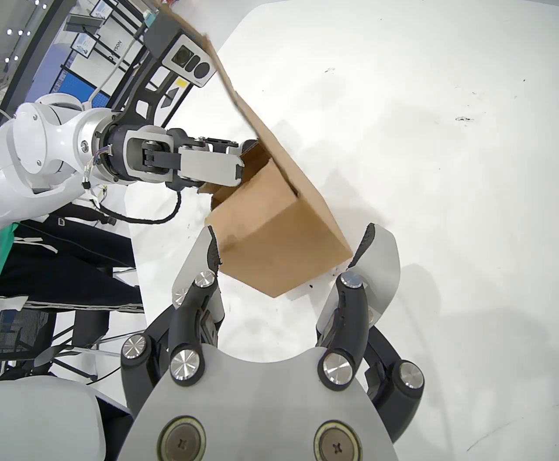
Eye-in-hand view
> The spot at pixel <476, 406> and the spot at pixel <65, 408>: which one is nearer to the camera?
The spot at pixel <476, 406>.
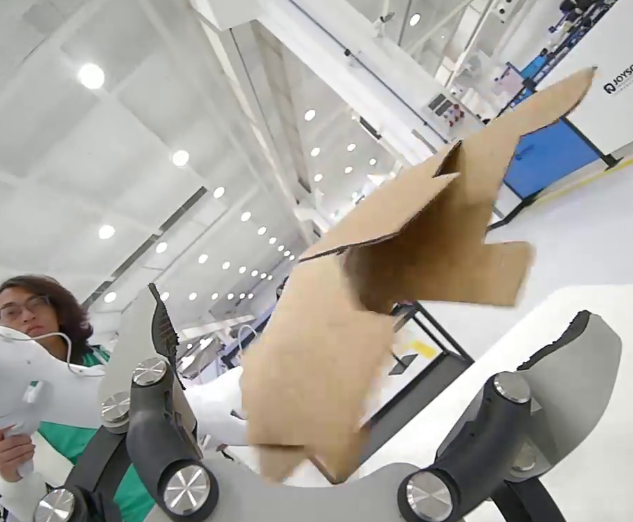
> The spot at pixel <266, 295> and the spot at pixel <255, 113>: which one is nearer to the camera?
The spot at pixel <255, 113>.
